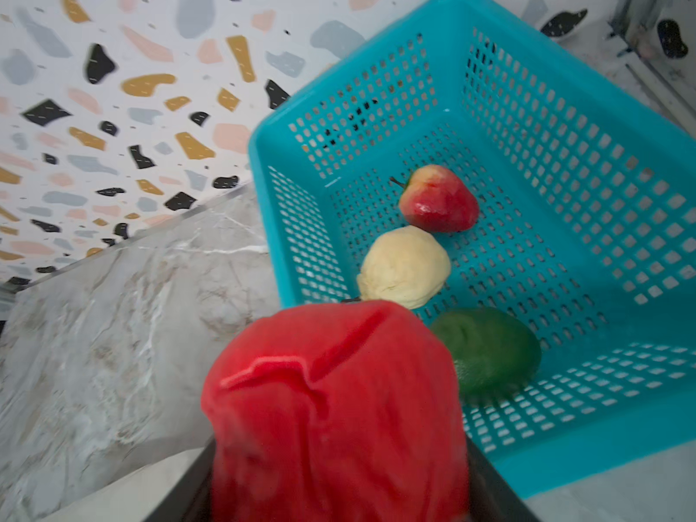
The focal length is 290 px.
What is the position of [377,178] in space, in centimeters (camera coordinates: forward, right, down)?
(36.6, 3.6, -9.7)

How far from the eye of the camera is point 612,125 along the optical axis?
18.9 cm

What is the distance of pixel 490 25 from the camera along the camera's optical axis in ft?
0.83

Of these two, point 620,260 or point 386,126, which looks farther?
point 386,126

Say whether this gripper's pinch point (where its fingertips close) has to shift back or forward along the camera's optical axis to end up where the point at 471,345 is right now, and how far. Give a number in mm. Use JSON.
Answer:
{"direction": "forward", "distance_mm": 110}

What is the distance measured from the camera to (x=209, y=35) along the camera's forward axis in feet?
1.02

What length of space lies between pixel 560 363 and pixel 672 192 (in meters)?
0.13

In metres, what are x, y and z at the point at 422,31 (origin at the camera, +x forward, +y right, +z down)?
(0.298, 0.075, -0.219)

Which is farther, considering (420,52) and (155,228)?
(155,228)

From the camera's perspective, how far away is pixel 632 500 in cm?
19.7

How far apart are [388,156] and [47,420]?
2.075 ft

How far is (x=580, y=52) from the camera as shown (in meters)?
0.33

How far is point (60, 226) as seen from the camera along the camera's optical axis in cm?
52.3

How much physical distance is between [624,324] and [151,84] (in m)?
0.52

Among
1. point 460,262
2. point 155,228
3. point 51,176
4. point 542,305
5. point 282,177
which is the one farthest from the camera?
point 155,228

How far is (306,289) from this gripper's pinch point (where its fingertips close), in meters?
0.16

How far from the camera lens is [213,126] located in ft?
1.32

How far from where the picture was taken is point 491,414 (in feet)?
0.68

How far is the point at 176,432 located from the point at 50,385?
31.3 centimetres

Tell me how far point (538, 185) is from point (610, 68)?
0.16 metres

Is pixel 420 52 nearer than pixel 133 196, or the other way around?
pixel 420 52

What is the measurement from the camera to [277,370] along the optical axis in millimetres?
70

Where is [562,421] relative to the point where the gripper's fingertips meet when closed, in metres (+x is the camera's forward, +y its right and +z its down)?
(0.058, 0.112, 0.027)

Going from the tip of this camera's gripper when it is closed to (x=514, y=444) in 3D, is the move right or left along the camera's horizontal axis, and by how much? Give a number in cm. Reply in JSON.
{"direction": "right", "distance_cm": 8.9}

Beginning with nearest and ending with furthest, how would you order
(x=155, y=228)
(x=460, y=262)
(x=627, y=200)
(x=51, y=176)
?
1. (x=627, y=200)
2. (x=460, y=262)
3. (x=51, y=176)
4. (x=155, y=228)

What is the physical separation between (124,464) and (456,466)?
465 mm

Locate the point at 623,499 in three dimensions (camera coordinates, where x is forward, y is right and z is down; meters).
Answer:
(0.199, 0.180, 0.146)
